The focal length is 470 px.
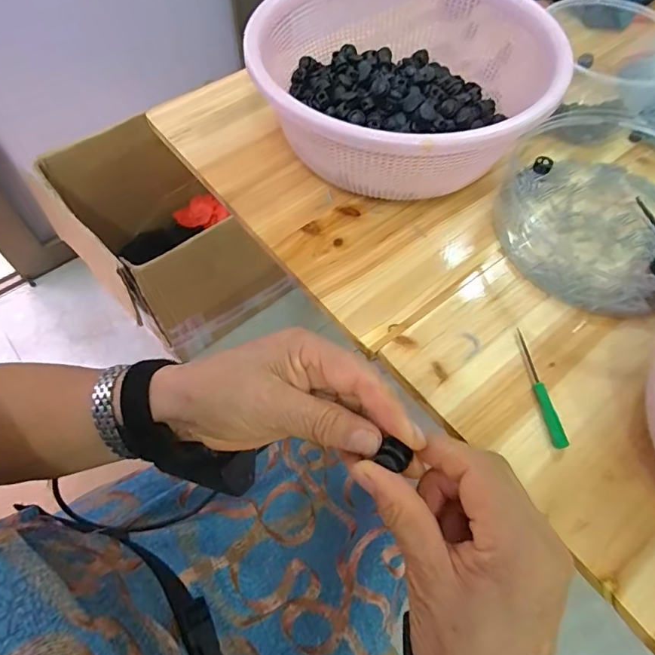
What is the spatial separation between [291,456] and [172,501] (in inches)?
6.44

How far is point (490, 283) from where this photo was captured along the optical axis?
0.409m

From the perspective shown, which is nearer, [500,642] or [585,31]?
[500,642]

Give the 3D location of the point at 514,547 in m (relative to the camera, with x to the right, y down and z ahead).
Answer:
(0.073, 0.086, 0.181)

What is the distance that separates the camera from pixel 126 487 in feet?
1.595

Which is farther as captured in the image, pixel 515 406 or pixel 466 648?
pixel 515 406

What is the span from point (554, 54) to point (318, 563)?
0.552 m

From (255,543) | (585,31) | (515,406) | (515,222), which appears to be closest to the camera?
(515,406)

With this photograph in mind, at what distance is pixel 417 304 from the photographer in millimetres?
397

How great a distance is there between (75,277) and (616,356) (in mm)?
1404

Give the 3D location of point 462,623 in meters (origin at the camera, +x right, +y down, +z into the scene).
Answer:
(0.053, 0.116, 0.181)

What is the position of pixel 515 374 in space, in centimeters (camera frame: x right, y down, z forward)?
(14.6, 3.6, 36.2)

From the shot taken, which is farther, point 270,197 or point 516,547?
point 270,197

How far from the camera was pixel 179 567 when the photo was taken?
0.392 metres

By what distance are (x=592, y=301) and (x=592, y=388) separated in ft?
0.257

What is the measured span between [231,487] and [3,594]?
12.6cm

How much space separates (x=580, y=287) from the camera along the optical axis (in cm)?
39.5

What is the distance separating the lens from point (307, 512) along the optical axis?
1.877 ft

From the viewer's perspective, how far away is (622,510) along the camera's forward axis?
0.309 m

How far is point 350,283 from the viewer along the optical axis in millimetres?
408

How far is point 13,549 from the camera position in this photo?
0.789ft

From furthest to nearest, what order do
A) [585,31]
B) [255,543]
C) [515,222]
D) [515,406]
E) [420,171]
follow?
[585,31] → [255,543] → [515,222] → [420,171] → [515,406]

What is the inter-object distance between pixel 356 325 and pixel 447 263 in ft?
0.345
